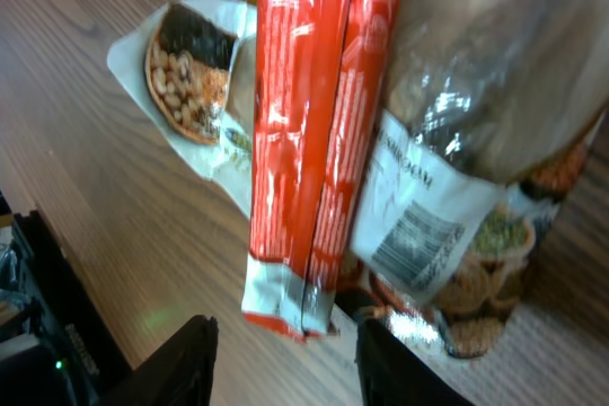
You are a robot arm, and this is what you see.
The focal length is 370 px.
Q: what is distance of the packet at (323, 38) to the camera
(in mm) No need to be exact. Number only.
A: 70
Q: lateral/vertical alignment correction for the packet at (323, 38)
(in mm) No need to be exact. Number only. Positive means right and down.
A: +7, -70
